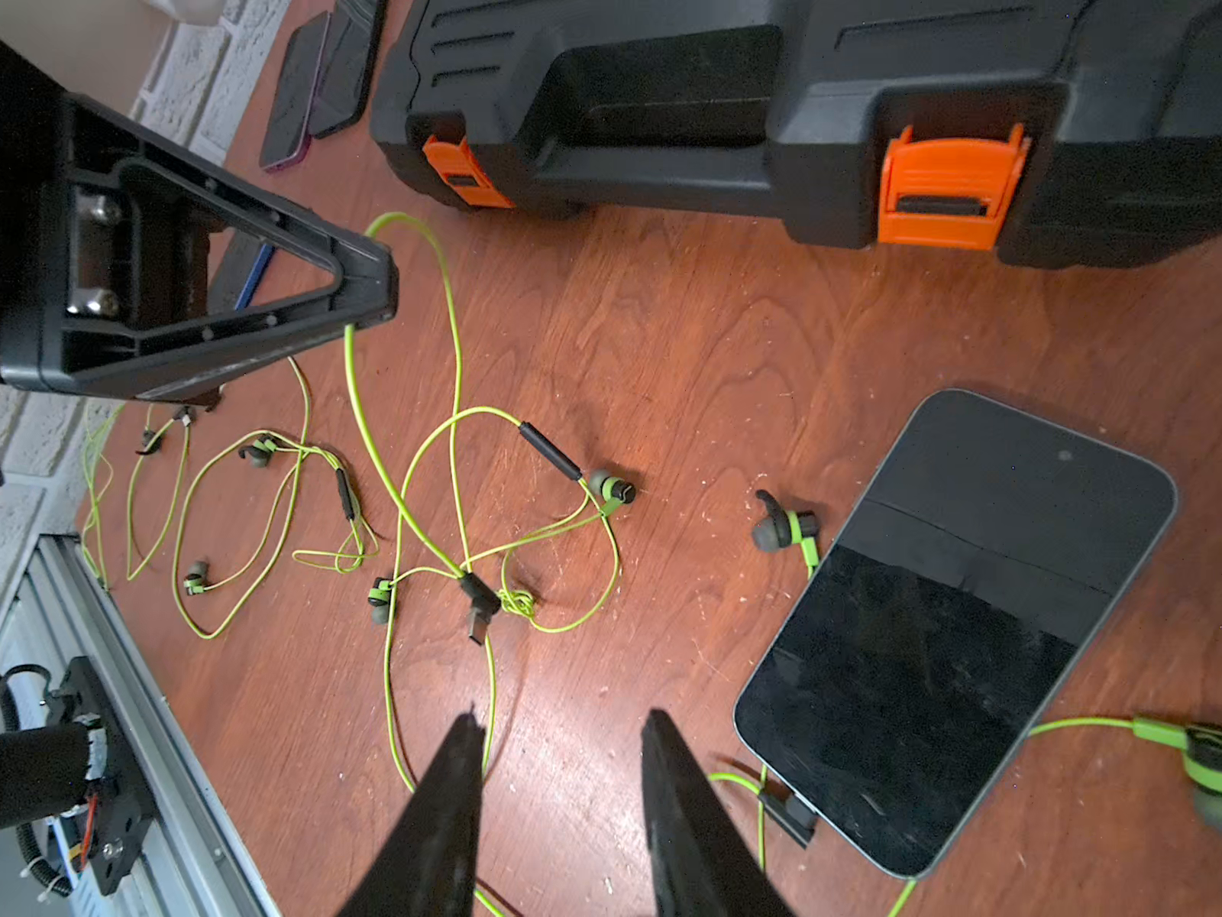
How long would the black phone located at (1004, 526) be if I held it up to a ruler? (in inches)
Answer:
The estimated length of the black phone located at (1004, 526) is 5.8in.
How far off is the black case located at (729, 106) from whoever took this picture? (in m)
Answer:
The black case located at (729, 106) appears at a camera distance of 0.216m.
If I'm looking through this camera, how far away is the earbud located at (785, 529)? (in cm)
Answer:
Along the camera's viewing axis, the earbud located at (785, 529) is 19.9cm out.
